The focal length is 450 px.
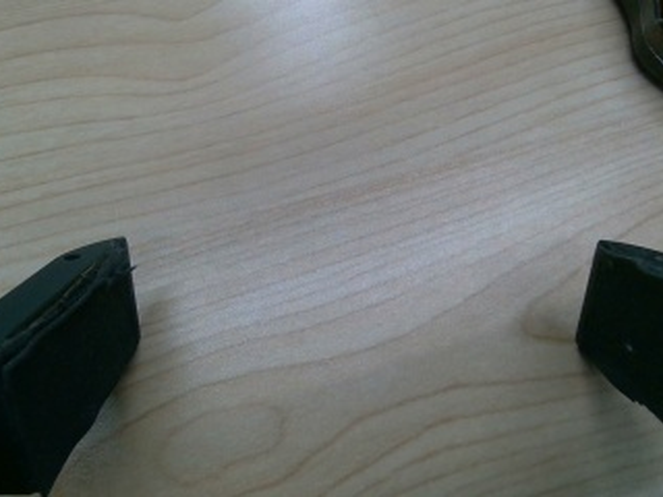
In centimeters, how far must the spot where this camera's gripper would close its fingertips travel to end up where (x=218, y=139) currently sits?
4.6

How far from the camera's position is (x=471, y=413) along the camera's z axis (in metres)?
0.09

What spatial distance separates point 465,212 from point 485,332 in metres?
0.03

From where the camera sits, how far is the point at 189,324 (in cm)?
9.7

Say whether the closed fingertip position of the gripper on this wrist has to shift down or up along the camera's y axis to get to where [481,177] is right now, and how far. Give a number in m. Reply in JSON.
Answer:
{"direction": "up", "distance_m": 0.020}

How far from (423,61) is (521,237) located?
2.30 inches

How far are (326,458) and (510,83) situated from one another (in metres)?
0.11

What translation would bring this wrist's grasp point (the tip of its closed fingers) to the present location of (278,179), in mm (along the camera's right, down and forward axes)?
(-18, -19, 1)

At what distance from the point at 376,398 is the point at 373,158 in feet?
0.19

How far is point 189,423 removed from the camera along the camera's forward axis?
89 mm

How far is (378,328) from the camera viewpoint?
98 millimetres

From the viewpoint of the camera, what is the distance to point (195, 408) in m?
0.09

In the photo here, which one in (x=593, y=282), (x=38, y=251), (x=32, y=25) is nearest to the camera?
(x=593, y=282)

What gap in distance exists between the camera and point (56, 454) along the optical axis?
6.2 cm

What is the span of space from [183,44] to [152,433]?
0.11 m

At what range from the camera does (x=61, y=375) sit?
0.06 meters

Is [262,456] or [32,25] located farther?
[32,25]

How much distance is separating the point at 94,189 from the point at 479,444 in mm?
105

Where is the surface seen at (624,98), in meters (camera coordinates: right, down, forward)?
(0.080, -0.041, 0.126)

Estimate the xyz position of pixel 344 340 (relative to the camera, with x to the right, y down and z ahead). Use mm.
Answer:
(3, 20, 97)

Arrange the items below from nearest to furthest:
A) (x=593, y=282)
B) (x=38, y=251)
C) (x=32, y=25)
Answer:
(x=593, y=282) < (x=38, y=251) < (x=32, y=25)

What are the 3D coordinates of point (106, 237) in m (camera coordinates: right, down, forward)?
(-0.054, -0.003, 0.105)

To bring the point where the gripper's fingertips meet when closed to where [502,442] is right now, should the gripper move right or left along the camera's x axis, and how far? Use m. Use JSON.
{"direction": "right", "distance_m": 0.029}

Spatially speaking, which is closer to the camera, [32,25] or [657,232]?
[657,232]

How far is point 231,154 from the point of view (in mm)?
115

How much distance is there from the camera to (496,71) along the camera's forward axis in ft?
0.42

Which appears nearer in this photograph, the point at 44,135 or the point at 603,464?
the point at 603,464
